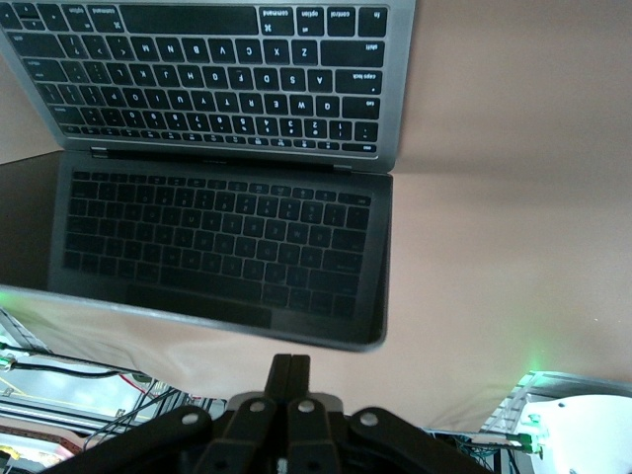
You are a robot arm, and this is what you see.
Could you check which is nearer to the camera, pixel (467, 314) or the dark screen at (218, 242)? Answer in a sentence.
The dark screen at (218, 242) is closer.
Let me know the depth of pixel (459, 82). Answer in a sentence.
It's roughly 25.2 cm from the lens.
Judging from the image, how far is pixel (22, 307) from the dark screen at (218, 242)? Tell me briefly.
Just about 57.9 cm.
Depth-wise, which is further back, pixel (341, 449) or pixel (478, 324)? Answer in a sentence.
That would be pixel (478, 324).
